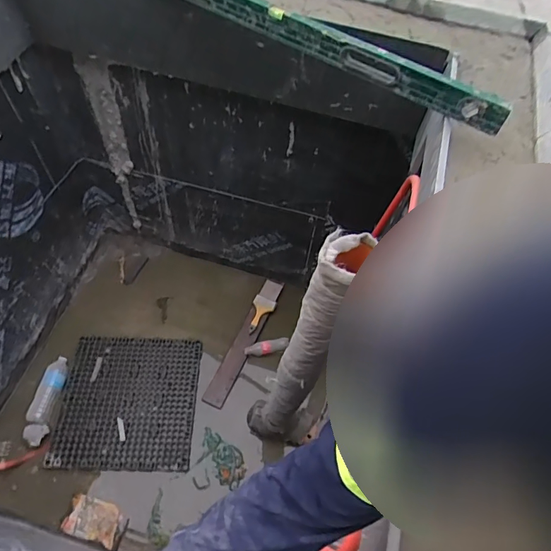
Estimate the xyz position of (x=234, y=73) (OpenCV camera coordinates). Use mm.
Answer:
(-109, -544, 1154)

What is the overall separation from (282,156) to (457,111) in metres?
0.663

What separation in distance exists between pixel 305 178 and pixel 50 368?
1183mm

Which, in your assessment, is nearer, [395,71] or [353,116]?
[395,71]

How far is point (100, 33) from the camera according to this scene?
118.2 centimetres

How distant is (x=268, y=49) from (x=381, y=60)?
0.351 metres

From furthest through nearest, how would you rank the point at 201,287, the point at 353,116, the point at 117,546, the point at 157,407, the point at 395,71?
the point at 201,287 > the point at 157,407 > the point at 117,546 > the point at 353,116 > the point at 395,71

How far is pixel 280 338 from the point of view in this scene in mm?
1782

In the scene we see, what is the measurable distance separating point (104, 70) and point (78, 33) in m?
0.119

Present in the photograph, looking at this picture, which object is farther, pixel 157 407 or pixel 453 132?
pixel 157 407

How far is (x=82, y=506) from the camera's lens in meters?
1.441

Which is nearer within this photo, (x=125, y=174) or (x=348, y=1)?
(x=348, y=1)

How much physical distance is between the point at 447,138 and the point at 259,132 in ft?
2.124

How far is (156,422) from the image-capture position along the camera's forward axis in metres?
1.613

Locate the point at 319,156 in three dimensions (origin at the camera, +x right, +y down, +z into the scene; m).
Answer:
(0.139, -0.374, 1.349)

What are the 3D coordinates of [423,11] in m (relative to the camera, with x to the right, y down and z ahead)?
(0.377, -0.673, 1.095)

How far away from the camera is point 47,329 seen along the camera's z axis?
176.8cm

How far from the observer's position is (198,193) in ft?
5.395

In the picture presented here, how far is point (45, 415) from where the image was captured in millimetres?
1568

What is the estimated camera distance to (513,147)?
0.909 metres

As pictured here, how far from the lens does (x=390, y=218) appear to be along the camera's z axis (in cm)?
115.2

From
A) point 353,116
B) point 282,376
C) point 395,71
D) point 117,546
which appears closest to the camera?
point 395,71

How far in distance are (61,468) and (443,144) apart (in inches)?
60.94
